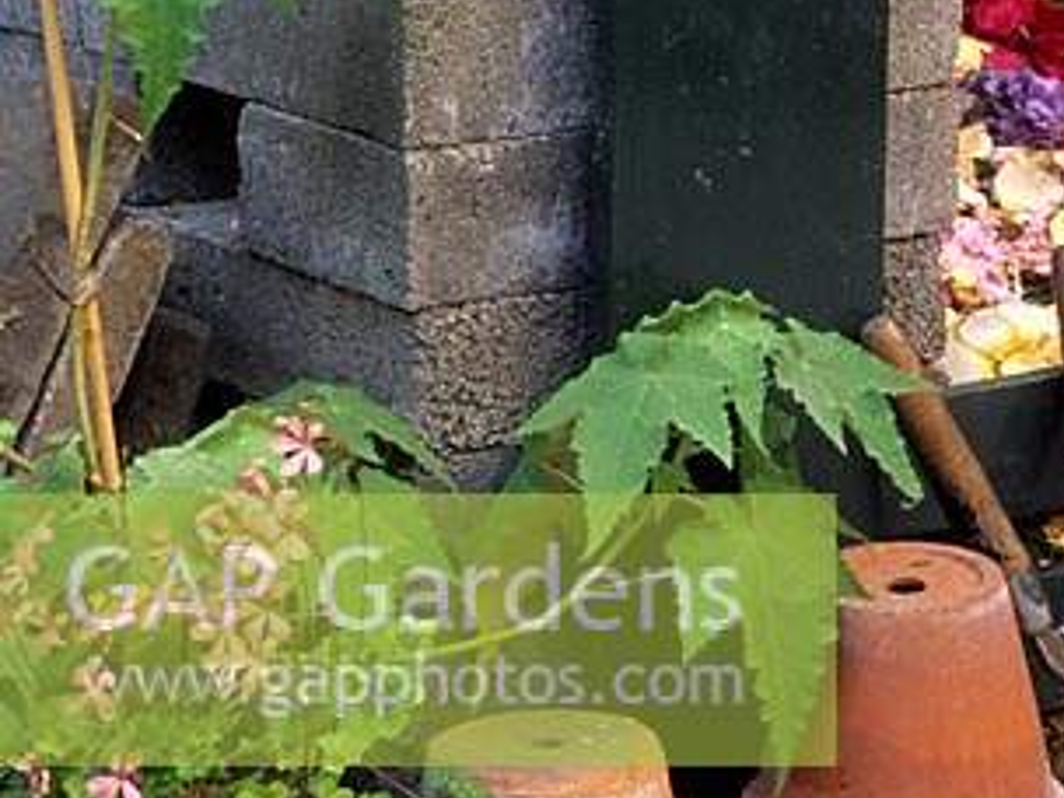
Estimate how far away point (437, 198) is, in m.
3.90
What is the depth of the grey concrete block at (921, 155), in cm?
414.8
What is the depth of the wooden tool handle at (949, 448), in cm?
398.6
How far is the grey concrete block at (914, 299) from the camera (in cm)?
415.6
